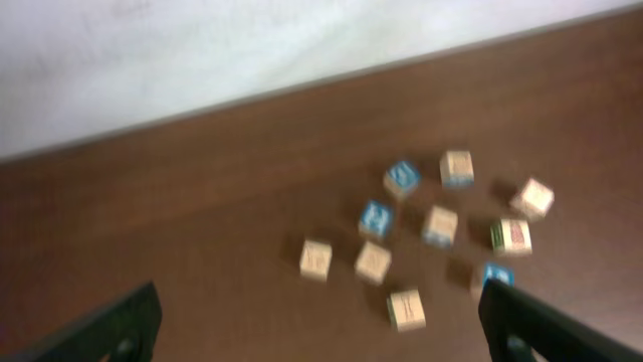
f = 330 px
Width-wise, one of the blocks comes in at 35 mm.
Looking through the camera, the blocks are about 377 mm away.
